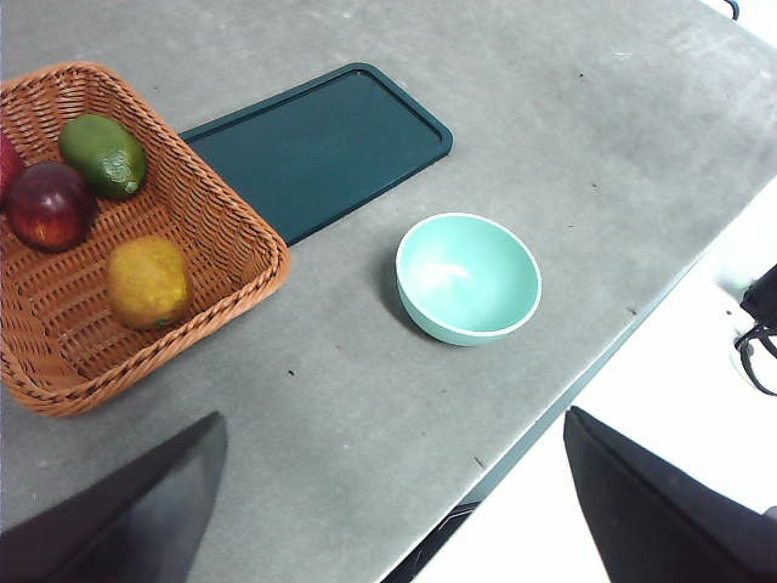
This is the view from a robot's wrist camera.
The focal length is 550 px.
In the wrist camera image, pointing straight at the golden fruit requires the gripper to move up.
Along where the gripper points, the separation between its tips and the teal bowl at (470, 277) is 36.5 cm.
The fingertips would draw level with the brown wicker basket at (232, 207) after a forward move of 31.3 cm.
